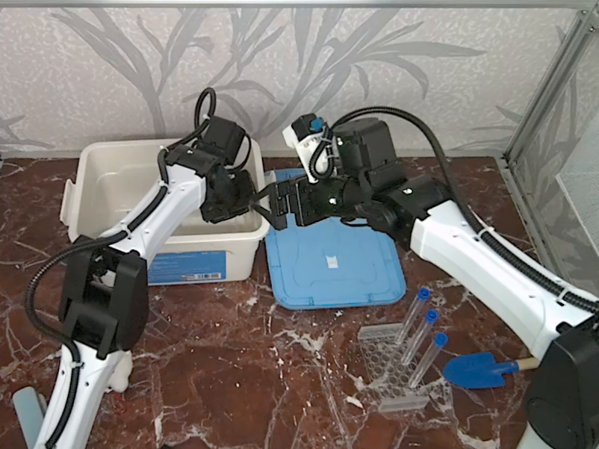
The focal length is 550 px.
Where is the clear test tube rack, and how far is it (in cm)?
(385, 374), 91.6 cm
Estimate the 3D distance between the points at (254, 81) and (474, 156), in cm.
54.3
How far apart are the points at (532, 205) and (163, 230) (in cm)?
91.2
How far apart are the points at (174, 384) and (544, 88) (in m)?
0.933
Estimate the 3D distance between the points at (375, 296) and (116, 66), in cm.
67.3
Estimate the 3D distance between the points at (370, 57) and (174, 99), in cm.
41.1
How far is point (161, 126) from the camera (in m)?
1.227
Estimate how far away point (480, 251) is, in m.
0.545
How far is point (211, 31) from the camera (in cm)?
105.0
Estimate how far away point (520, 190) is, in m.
1.241
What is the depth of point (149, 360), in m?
0.931
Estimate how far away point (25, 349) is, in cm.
94.7
